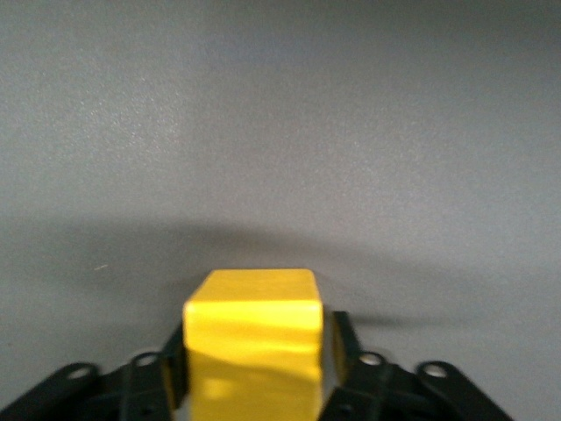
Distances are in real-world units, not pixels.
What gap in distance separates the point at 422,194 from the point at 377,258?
39 mm

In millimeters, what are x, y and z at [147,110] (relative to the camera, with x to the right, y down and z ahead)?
(-66, -49, 165)

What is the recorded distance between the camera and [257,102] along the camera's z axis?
166 mm

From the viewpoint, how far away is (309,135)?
167 millimetres

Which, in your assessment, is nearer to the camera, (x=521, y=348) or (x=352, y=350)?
(x=352, y=350)

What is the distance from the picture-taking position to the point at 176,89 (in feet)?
0.541

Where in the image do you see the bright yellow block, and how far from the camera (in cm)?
[255,337], 12.2 cm

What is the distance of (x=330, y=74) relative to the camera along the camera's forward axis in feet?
0.542

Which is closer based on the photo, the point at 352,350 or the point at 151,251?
the point at 352,350

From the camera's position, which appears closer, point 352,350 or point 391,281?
point 352,350

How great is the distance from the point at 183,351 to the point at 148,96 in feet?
0.390

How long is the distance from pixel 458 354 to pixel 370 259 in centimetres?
6.9

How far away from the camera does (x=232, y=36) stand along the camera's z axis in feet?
0.537

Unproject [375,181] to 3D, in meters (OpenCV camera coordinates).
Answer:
(0.046, -0.015, 0.169)

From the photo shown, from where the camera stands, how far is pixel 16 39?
0.534ft

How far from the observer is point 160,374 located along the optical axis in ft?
0.343

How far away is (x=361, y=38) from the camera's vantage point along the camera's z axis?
16.4cm

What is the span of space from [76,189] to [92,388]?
0.332 ft
